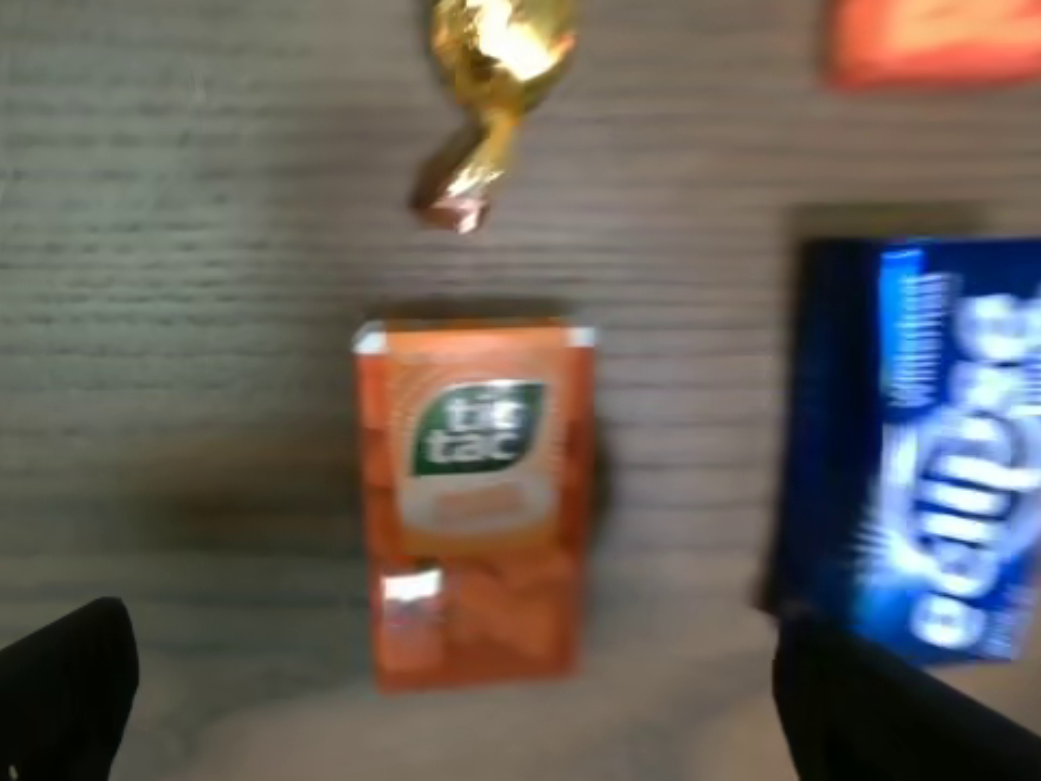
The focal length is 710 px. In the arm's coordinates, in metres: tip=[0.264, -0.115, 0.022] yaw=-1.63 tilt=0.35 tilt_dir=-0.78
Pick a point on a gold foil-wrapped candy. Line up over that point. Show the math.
Gold foil-wrapped candy: at (489, 63)
Spot straight below the gripper: (426, 602)
Error right in the picture ≈ 0.010 m
Error up in the picture ≈ 0.081 m
Picture right, in the arm's axes = (cos(yaw), sin(yaw)) = (cos(-1.63), sin(-1.63)) = (-0.059, -0.998)
Picture up, in the arm's axes = (-sin(yaw), cos(yaw)) = (0.998, -0.059)
Move = error right × picture right + error up × picture up = 0.010 × (-0.059, -0.998) + 0.081 × (0.998, -0.059) = (0.080, -0.015) m
New position = tip + move = (0.264, -0.115) + (0.080, -0.015) = (0.344, -0.130) m
Length of the move = √(0.080² + (-0.015)²) = 0.081 m
Lined up before moving (within 0.02 m)? 0.081 ≥ 0.02, so no
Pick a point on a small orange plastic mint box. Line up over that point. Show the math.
Small orange plastic mint box: at (473, 500)
Spot straight below the gripper: (426, 602)
Error right in the picture ≈ 0.007 m
Error up in the picture ≈ 0.017 m
Picture right, in the arm's axes = (cos(yaw), sin(yaw)) = (cos(-1.63), sin(-1.63)) = (-0.059, -0.998)
Picture up, in the arm's axes = (-sin(yaw), cos(yaw)) = (0.998, -0.059)
Move = error right × picture right + error up × picture up = 0.007 × (-0.059, -0.998) + 0.017 × (0.998, -0.059) = (0.017, -0.008) m
New position = tip + move = (0.264, -0.115) + (0.017, -0.008) = (0.281, -0.123) m
Length of the move = √(0.017² + (-0.008)²) = 0.019 m
Lined up before moving (within 0.02 m)? 0.019 < 0.02, so yes
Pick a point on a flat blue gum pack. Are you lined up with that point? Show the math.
Flat blue gum pack: at (944, 443)
Spot straight below the gripper: (426, 602)
Error right in the picture ≈ 0.080 m
Error up in the picture ≈ 0.025 m
Picture right, in the arm's axes = (cos(yaw), sin(yaw)) = (cos(-1.63), sin(-1.63)) = (-0.059, -0.998)
Picture up, in the arm's axes = (-sin(yaw), cos(yaw)) = (0.998, -0.059)
Move = error right × picture right + error up × picture up = 0.080 × (-0.059, -0.998) + 0.025 × (0.998, -0.059) = (0.020, -0.081) m
New position = tip + move = (0.264, -0.115) + (0.020, -0.081) = (0.284, -0.196) m
Length of the move = √(0.020² + (-0.081)²) = 0.083 m
Lined up (within 0.02 m)? 0.083 ≥ 0.02, so no
